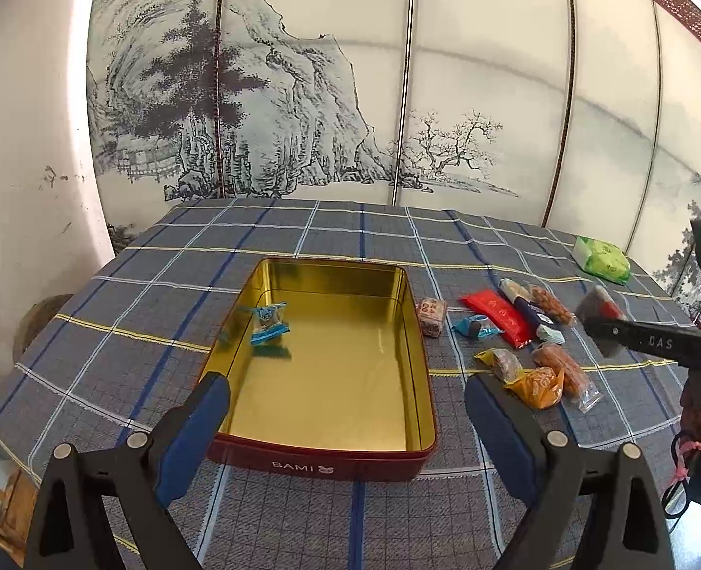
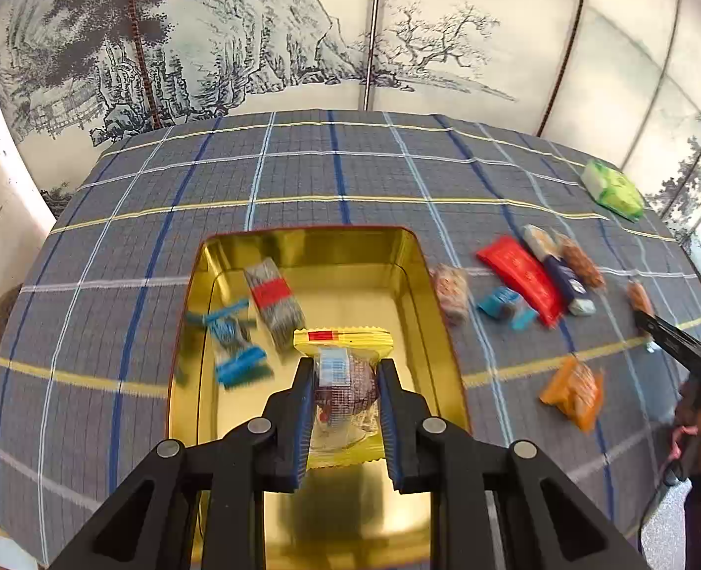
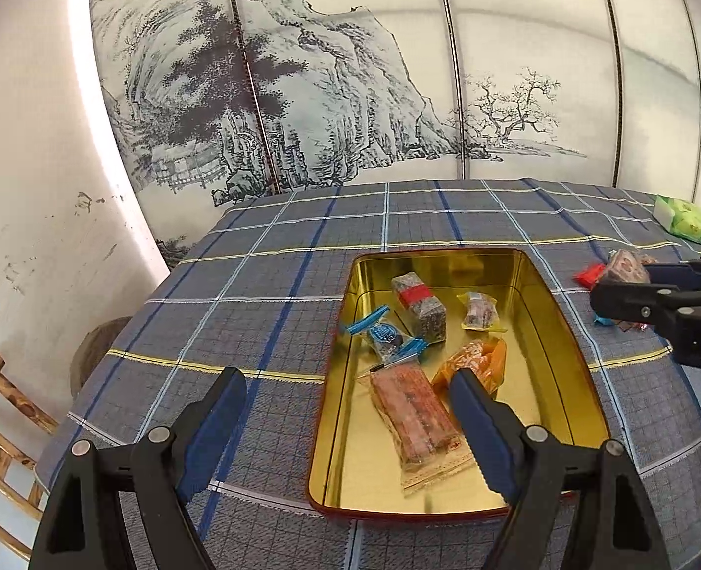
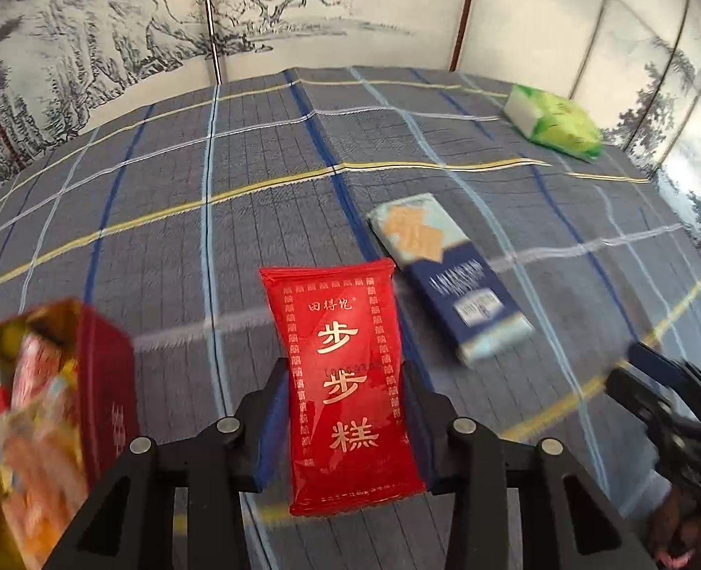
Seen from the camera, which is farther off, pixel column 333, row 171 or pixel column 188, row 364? pixel column 333, row 171
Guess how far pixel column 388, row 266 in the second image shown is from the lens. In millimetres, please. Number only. 281
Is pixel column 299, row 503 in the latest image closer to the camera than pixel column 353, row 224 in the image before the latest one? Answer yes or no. yes
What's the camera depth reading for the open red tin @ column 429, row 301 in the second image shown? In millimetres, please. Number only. 218
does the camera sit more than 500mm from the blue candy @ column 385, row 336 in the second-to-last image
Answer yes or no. no
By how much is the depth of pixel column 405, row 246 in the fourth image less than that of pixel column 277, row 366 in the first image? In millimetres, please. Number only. 103
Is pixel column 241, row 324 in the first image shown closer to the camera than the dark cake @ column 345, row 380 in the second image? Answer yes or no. no
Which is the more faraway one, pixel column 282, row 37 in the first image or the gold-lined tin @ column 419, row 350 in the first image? pixel column 282, row 37 in the first image
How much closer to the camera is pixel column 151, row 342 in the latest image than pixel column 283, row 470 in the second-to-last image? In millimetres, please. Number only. 29
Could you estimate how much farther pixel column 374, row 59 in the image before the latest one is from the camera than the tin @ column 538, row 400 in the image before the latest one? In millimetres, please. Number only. 378
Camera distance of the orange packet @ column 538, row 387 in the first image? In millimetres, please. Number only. 237
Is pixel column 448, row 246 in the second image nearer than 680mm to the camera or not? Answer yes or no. yes
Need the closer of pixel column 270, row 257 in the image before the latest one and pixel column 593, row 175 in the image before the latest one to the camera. pixel column 270, row 257 in the image before the latest one
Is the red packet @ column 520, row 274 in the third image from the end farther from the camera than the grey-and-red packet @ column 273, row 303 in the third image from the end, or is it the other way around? red packet
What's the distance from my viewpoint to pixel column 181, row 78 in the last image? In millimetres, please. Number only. 407
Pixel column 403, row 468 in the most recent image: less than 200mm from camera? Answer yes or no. yes
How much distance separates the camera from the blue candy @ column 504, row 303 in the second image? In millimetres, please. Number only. 242
